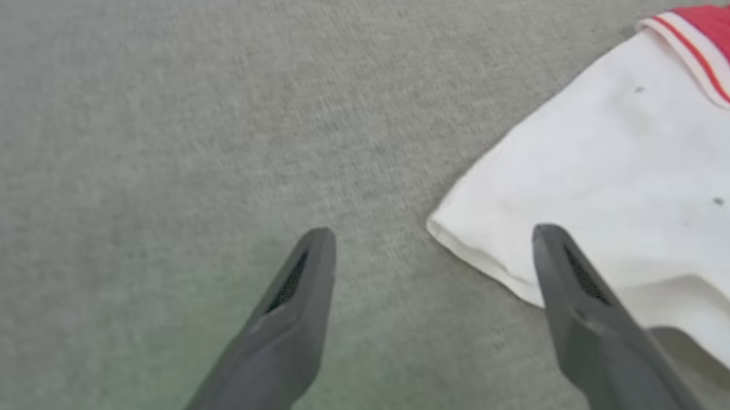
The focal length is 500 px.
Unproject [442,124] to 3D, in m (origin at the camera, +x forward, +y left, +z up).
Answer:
(0.166, -0.026, 0.027)

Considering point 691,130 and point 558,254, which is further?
point 691,130

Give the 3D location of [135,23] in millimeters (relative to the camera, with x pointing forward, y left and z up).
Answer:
(192, 84, 67)

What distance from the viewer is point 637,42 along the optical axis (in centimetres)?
17.6

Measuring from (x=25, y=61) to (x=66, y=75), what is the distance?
1.7 cm

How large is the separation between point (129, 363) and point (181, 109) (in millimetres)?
80

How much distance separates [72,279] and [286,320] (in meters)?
0.083

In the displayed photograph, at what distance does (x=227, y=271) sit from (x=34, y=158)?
0.239 ft

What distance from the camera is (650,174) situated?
0.137m

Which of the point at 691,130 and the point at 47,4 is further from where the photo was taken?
the point at 47,4

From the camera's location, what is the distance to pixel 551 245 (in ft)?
0.302

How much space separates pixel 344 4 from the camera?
199mm

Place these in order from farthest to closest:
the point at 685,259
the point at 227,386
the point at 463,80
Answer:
the point at 463,80, the point at 685,259, the point at 227,386

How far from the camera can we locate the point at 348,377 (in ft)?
0.412

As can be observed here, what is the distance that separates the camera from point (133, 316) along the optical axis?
0.135 metres

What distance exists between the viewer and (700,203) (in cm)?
12.7

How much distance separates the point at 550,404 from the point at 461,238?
0.151 ft

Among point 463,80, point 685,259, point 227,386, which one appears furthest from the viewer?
point 463,80

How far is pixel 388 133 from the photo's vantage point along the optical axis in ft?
0.536

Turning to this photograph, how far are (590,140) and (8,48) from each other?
0.200 meters

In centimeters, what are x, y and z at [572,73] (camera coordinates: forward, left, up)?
(17.7, -7.7, 4.9)

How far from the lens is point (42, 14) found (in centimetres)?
19.6

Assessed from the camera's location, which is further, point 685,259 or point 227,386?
point 685,259
